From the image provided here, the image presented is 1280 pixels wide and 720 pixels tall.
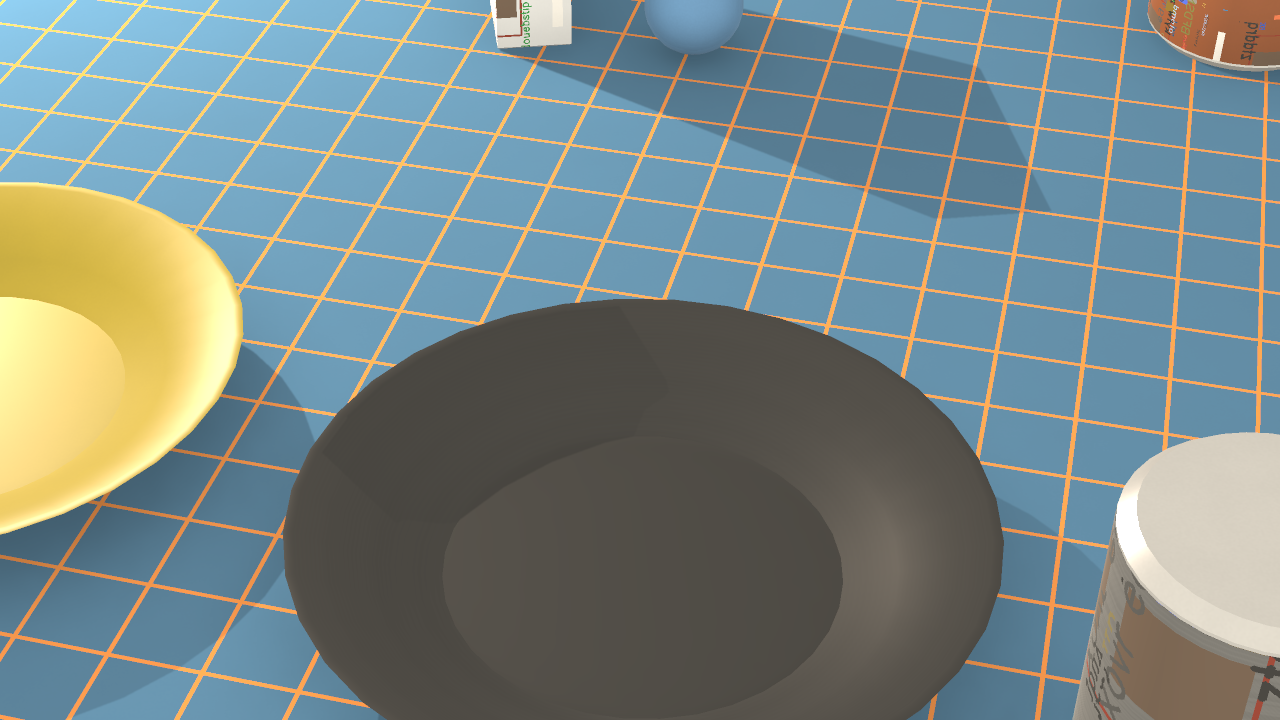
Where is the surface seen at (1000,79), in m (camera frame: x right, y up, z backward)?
(0.144, 0.112, -0.843)

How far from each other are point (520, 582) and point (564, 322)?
0.333ft

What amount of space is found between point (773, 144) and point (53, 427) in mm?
292

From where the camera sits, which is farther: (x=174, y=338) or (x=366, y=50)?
(x=366, y=50)

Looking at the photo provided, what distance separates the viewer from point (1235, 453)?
501 millimetres

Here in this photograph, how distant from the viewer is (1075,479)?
65.8 cm

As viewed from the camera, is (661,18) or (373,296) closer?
(373,296)

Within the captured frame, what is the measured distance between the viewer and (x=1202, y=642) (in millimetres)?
464

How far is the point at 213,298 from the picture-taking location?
0.691 metres

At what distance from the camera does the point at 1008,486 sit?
655 mm

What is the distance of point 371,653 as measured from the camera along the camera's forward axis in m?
0.573

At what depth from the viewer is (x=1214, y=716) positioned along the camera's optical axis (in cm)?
47.4

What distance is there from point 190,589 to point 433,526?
73 mm

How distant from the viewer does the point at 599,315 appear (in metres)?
0.682

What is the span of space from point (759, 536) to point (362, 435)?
12.4 cm

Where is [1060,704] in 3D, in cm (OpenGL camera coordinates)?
(11.7, -9.6, -58.5)

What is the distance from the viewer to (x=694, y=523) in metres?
0.635

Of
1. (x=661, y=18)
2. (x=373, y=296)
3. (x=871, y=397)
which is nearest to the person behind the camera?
(x=871, y=397)

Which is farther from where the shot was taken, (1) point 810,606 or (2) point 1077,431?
(2) point 1077,431

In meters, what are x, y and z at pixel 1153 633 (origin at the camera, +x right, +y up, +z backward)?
(0.116, -0.062, -0.475)

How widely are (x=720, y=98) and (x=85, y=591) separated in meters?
0.335

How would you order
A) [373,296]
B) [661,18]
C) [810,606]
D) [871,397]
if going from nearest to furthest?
[810,606] < [871,397] < [373,296] < [661,18]

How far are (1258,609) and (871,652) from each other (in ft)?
0.478
